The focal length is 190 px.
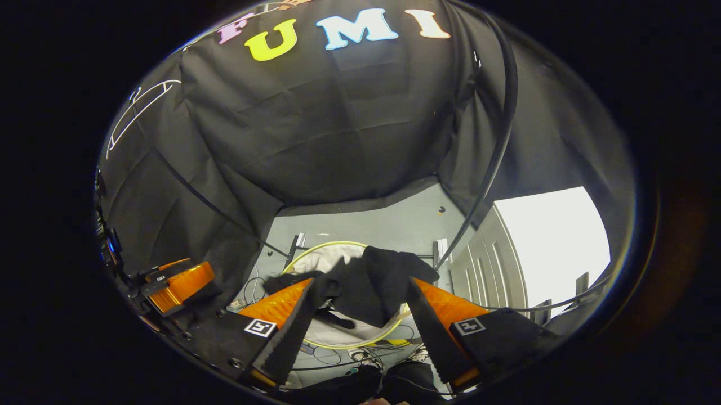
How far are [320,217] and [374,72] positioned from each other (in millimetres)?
1116

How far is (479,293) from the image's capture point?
437mm

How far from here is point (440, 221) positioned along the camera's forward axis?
1.09m

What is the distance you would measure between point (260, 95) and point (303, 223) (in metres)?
1.03

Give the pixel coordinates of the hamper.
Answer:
[315, 256]

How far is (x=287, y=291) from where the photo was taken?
12.0 centimetres

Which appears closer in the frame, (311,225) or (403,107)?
(403,107)

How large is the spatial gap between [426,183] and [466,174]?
0.34 metres

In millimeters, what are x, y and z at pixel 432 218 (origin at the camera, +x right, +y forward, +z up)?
(459, 1119, -86)

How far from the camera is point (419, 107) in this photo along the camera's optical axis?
2.510ft

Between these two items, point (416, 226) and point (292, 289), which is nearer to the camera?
point (292, 289)

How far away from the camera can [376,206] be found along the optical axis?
126.5 cm

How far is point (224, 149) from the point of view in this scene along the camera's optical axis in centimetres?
75.3

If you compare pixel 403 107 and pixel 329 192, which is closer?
pixel 403 107

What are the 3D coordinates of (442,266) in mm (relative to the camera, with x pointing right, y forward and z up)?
(435, 864, -369)

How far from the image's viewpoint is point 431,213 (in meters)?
1.14

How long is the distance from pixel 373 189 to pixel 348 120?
1.832ft

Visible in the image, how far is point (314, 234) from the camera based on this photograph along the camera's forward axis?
4.059ft
